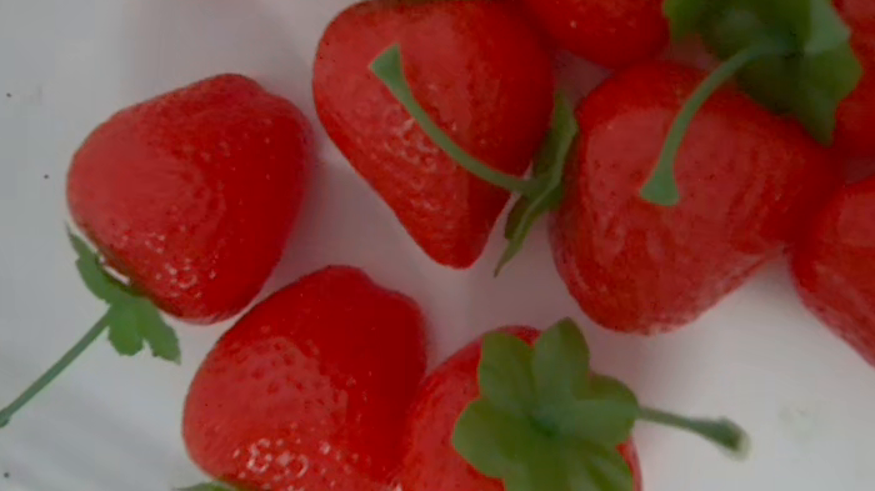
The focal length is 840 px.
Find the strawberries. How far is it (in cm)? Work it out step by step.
Location: (454, 130)
Endpoints: (361, 176), (536, 31)
Size in pixels = √((536 − 361)² + (176 − 31)²) = 227 px
Actual size ≈ 3.5 cm
Depth = focal length × actual size ÷ size in pixels = 840 × 3.5 ÷ 227 = 13.0 cm
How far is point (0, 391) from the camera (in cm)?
19.4
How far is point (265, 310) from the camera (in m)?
0.148
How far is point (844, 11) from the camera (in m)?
0.113
